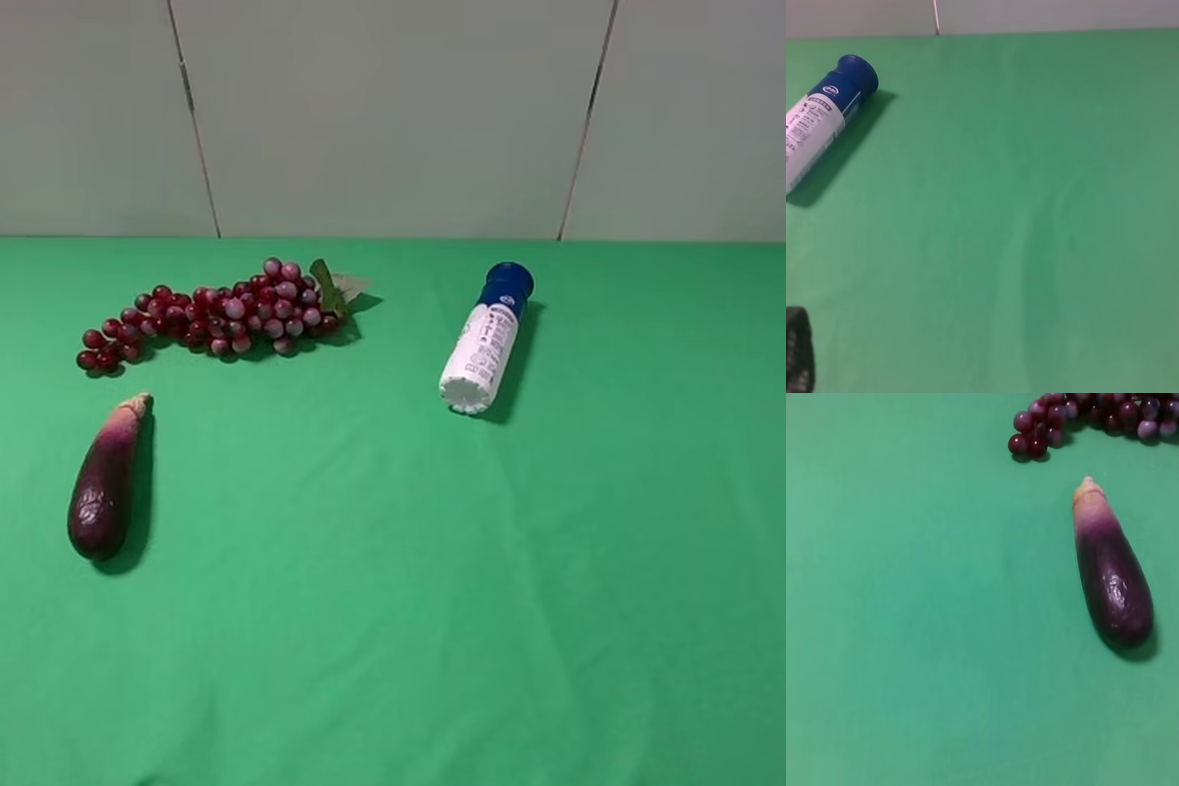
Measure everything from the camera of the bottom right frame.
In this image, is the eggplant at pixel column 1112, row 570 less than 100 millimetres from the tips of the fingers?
No.
